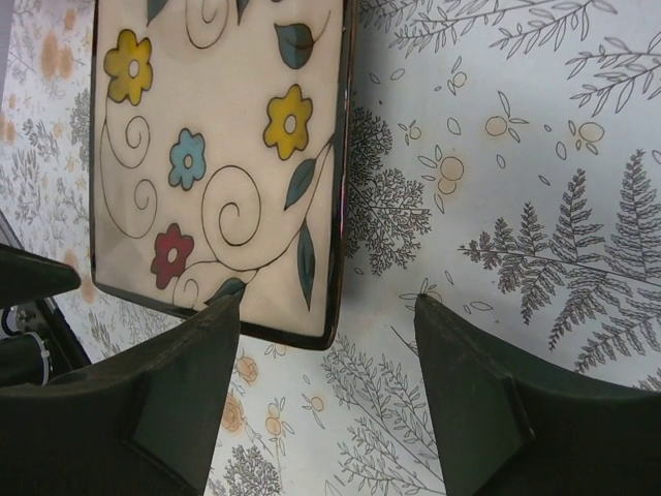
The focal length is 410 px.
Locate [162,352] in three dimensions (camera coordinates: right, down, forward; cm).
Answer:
(-3.8, 2.2, 9.0)

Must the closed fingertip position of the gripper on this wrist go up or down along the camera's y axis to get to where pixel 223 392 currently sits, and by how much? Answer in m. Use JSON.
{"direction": "down", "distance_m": 0.024}

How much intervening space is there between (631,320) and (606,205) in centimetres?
4.2

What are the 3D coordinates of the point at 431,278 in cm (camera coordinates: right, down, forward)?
(4.6, 1.2, 18.5)

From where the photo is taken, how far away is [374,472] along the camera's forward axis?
0.209 metres

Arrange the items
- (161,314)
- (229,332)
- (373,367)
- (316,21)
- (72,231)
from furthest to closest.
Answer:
1. (72,231)
2. (161,314)
3. (373,367)
4. (316,21)
5. (229,332)

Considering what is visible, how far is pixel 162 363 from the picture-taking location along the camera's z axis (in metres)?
0.084

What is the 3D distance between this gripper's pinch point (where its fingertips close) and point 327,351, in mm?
81

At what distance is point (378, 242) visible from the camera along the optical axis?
0.200 meters

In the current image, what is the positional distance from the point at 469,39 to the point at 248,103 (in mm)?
108

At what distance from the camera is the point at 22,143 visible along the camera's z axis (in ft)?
1.547

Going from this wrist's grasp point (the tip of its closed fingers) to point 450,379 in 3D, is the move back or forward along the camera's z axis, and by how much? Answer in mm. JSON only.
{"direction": "back", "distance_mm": 44}

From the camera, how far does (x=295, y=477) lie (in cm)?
24.2

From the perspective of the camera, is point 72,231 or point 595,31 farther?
point 72,231

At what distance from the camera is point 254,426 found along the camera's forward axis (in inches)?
10.28

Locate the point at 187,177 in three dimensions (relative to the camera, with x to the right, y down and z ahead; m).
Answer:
(-0.084, -0.044, 0.237)

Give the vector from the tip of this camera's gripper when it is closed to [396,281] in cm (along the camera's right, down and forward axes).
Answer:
(3.3, -0.5, 4.6)

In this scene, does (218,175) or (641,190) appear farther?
(218,175)

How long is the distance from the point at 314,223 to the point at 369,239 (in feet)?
0.117

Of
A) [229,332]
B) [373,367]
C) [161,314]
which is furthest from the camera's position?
[161,314]

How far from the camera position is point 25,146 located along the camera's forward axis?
46.5 centimetres

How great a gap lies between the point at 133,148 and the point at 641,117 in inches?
10.63

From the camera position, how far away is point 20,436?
0.049 metres

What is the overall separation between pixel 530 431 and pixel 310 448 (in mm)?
196

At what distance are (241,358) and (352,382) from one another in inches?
3.41

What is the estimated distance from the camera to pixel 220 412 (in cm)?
12.2

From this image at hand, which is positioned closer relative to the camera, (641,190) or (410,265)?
(641,190)
